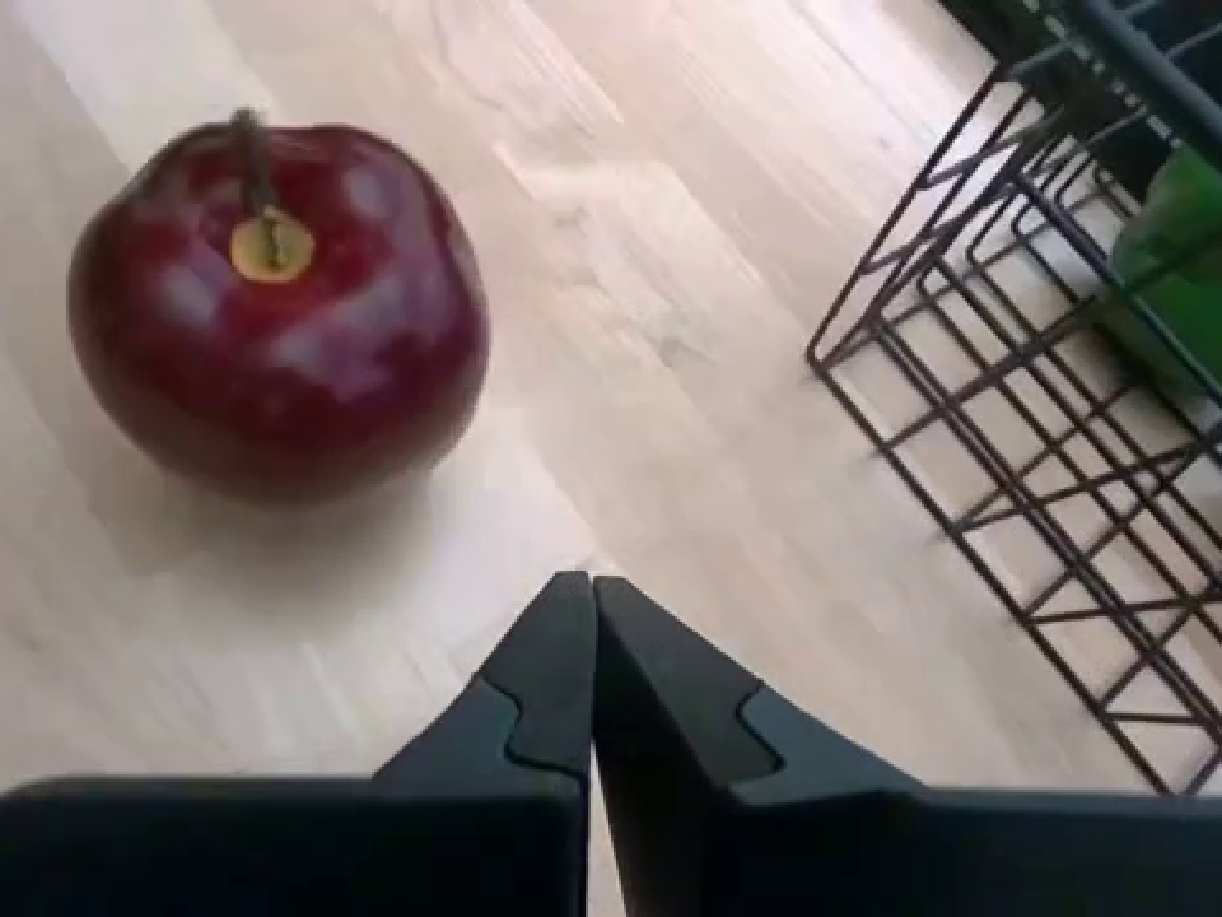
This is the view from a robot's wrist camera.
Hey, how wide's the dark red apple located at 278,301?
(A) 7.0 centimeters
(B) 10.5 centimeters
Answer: A
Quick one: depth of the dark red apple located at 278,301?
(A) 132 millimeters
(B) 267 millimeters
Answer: A
